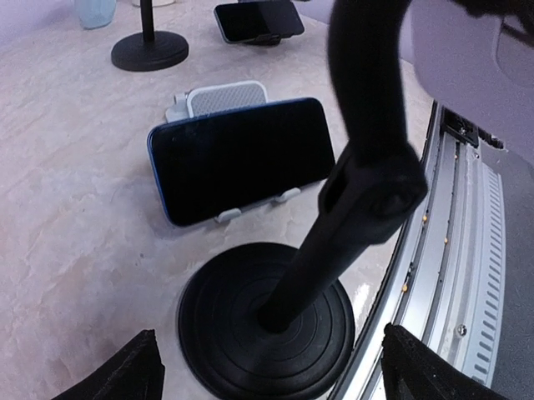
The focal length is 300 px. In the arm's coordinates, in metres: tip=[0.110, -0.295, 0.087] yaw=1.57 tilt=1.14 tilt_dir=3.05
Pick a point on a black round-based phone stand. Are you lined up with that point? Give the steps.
Black round-based phone stand: at (242, 362)
Where the gripper would land if lowered vertically: (248, 366)
Error right in the image ≈ -0.004 m
Error up in the image ≈ 0.003 m
Image right, in the arm's axes = (cos(yaw), sin(yaw)) = (cos(1.57), sin(1.57)) = (0.001, 1.000)
Image up, in the arm's axes = (-sin(yaw), cos(yaw)) = (-1.000, 0.001)
Move = error right · image right + error up · image up = -0.004 · (0.001, 1.000) + 0.003 · (-1.000, 0.001) = (-0.003, -0.004) m
New position = tip + move = (0.110, -0.295) + (-0.003, -0.004) = (0.107, -0.299) m
Distance to move = √((-0.003)² + (-0.004)²) = 0.005 m
Lined up (within 0.02 m)? 0.005 < 0.02, so yes
